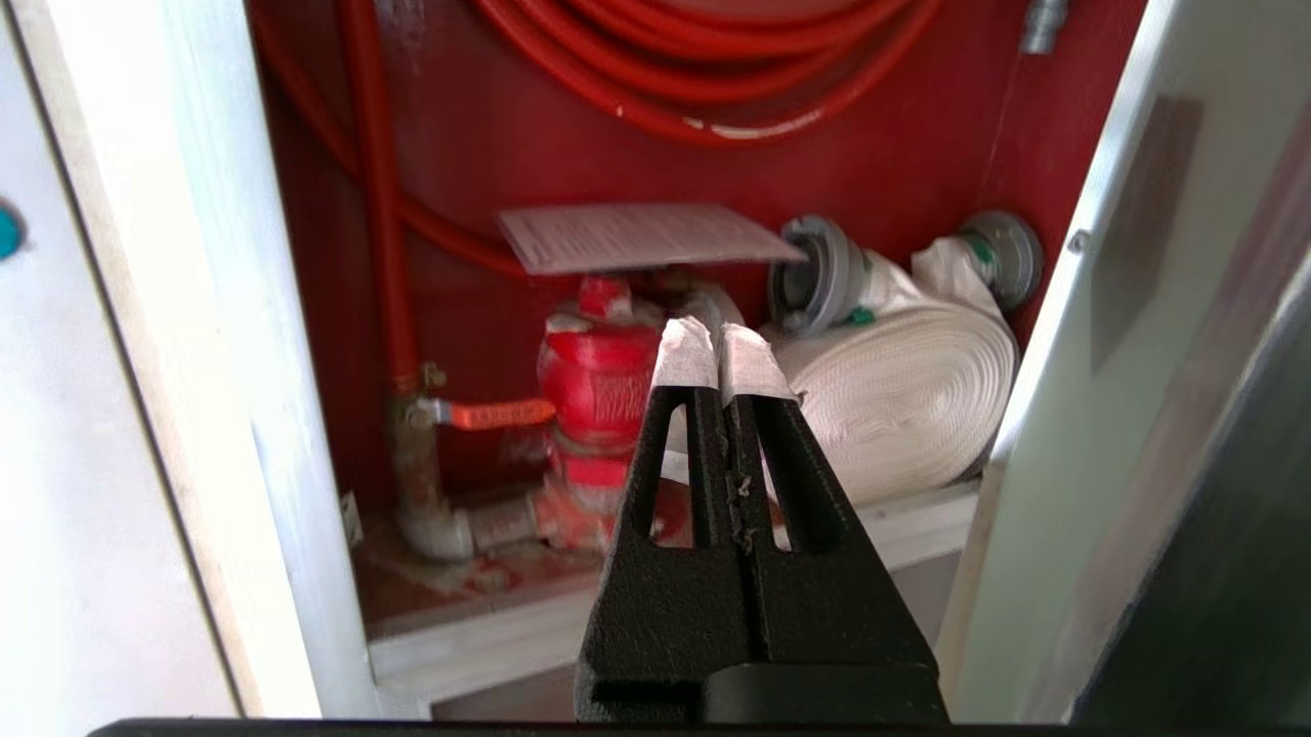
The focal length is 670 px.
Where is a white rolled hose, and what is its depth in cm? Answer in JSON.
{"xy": [902, 394], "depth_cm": 64.1}
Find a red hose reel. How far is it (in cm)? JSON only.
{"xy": [708, 89], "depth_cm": 49.4}
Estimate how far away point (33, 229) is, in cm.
46.9
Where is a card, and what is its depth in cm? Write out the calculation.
Position in the image: (640, 234)
Opposite edges: (508, 242), (770, 231)
Size in the image = sqrt((770 - 508)^2 + (242 - 231)^2) = 262 px
Real size: about 20.1 cm
Distance from the camera = focal length * real size / size in the image = 670 * 20.1 / 262 = 51.4 cm
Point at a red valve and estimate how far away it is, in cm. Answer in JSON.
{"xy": [600, 379], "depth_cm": 50.2}
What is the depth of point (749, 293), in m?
0.660
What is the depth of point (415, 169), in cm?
50.2
